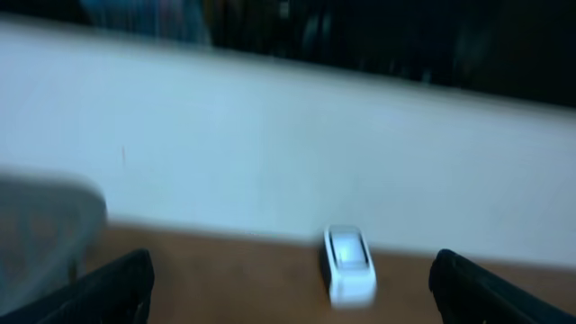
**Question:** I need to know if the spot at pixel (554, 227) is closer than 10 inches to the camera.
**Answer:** no

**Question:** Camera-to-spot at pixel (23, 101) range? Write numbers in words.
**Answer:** twenty-one inches

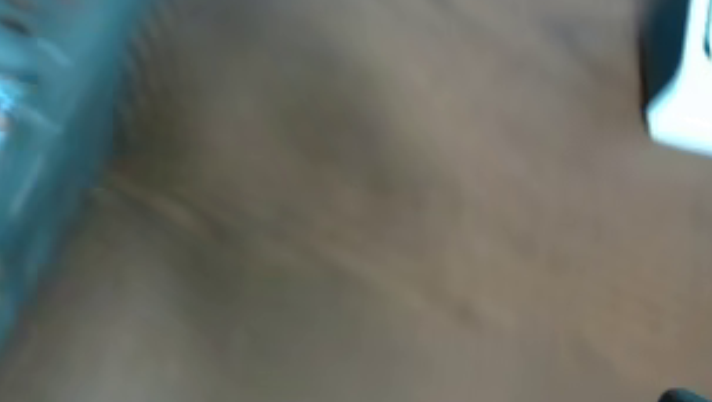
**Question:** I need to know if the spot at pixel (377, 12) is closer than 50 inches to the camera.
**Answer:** yes

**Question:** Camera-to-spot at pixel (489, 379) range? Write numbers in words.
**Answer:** nineteen inches

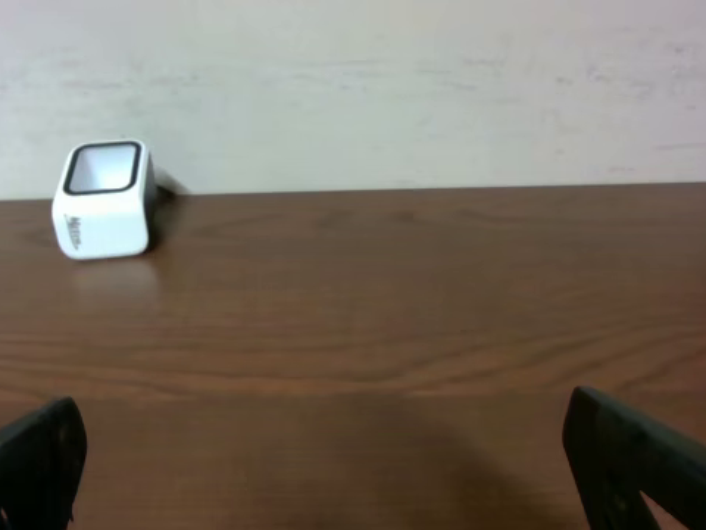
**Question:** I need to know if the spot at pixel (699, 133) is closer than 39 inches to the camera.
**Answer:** yes

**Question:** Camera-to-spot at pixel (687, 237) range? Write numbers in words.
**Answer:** nineteen inches

